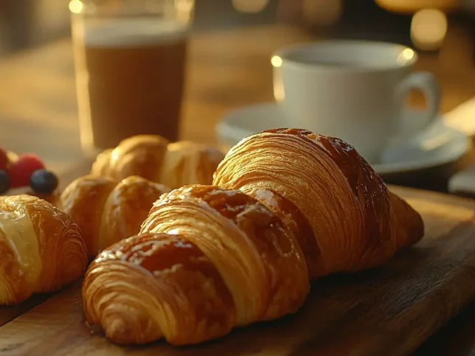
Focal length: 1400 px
Q1. Distance between the large croissant at (246, 240) and the white saucer at (390, 159) please
Use metres. A rough figure will do. Number only.
A1. 0.29

Q2. What's the span of the white coffee cup along its longest direction, in metres? A rough figure will do. Number only.
A2. 0.10

Q3. How long is the white saucer, in metres? A rough figure will do. Number only.
A3. 0.15

